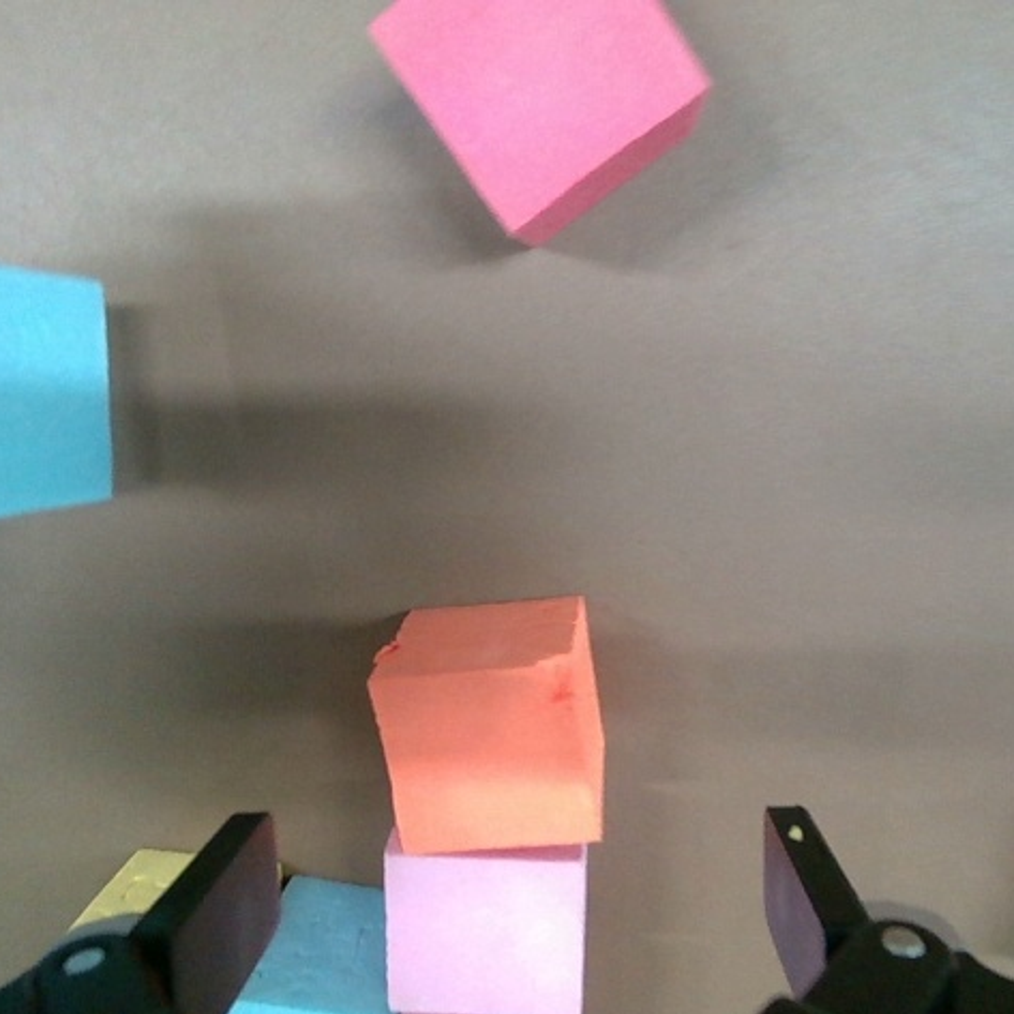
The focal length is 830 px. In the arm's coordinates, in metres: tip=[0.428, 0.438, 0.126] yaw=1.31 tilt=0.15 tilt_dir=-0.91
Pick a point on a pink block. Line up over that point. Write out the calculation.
Pink block: pixel (485, 931)
Where the gripper would land: (560, 668)
Offset right in the picture ≈ -0.026 m
Offset up in the picture ≈ -0.090 m
Picture right, in the arm's axes = (cos(yaw), sin(yaw)) = (cos(1.31), sin(1.31)) = (0.258, 0.966)
Picture up, in the arm's axes = (-sin(yaw), cos(yaw)) = (-0.966, 0.258)
Move = offset right × picture right + offset up × picture up = -0.026 × (0.258, 0.966) + (-0.090) × (-0.966, 0.258) = (0.080, -0.048) m
Goal = tip + move = (0.428, 0.438) + (0.080, -0.048) = (0.508, 0.390) m
Distance to move = √(0.080² + (-0.048)²) = 0.093 m
Lined up before moving (within 0.02 m)? 0.093 ≥ 0.02, so no
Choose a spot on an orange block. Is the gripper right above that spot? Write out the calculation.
Orange block: pixel (485, 725)
Where the gripper would land: (560, 668)
Offset right in the picture ≈ -0.022 m
Offset up in the picture ≈ -0.017 m
Picture right, in the arm's axes = (cos(yaw), sin(yaw)) = (cos(1.31), sin(1.31)) = (0.258, 0.966)
Picture up, in the arm's axes = (-sin(yaw), cos(yaw)) = (-0.966, 0.258)
Move = offset right × picture right + offset up × picture up = -0.022 × (0.258, 0.966) + (-0.017) × (-0.966, 0.258) = (0.011, -0.026) m
Goal = tip + move = (0.428, 0.438) + (0.011, -0.026) = (0.439, 0.412) m
Distance to move = √(0.011² + (-0.026)²) = 0.028 m
Lined up (within 0.02 m)? 0.028 ≥ 0.02, so no
